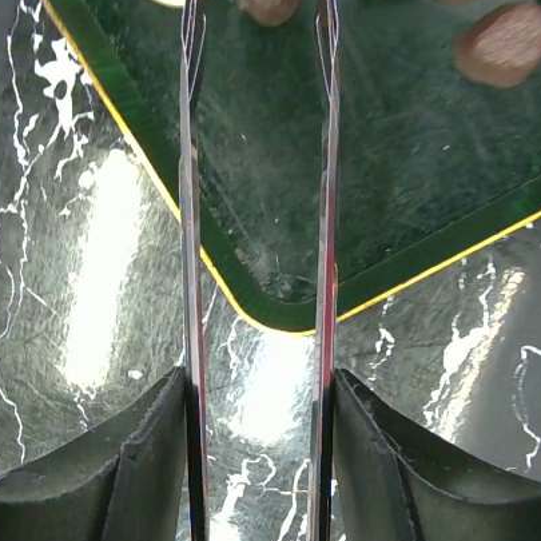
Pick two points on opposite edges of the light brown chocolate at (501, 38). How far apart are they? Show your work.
Real span ≈ 2.8 cm
Edges: (485, 17), (528, 74)
Apparent span = √((528 - 485)² + (74 - 17)²) = 71 px
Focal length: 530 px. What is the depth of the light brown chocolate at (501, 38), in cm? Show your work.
Depth = focal length · real span / apparent span = 530 · 2.8 / 71 = 20.9 cm
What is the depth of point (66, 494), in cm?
6.1
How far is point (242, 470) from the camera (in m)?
0.29
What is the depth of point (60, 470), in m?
0.08
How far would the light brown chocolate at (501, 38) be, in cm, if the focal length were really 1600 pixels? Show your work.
Depth = focal length · real span / apparent span = 1600 · 2.8 / 71 = 63.1 cm
